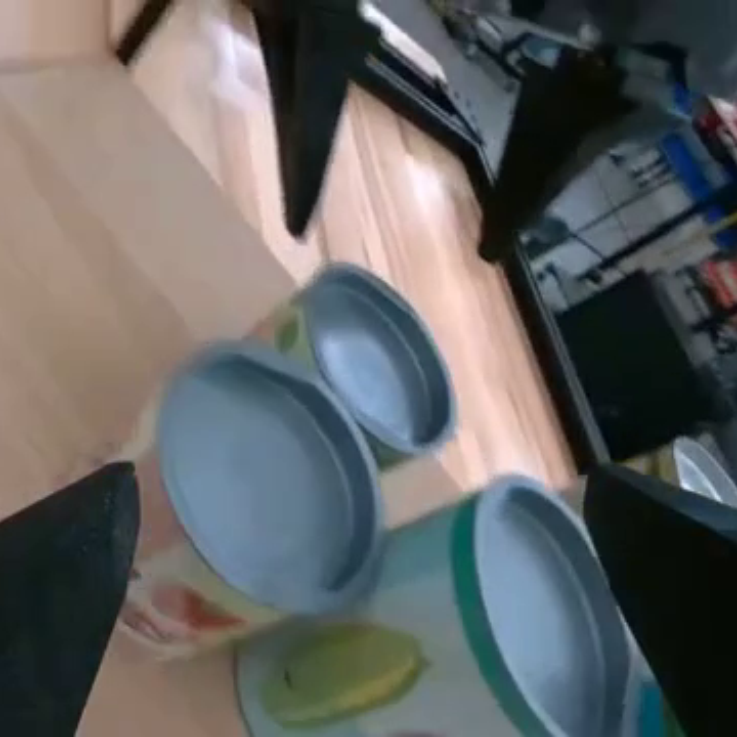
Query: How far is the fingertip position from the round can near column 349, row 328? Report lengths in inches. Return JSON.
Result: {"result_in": 4.4}
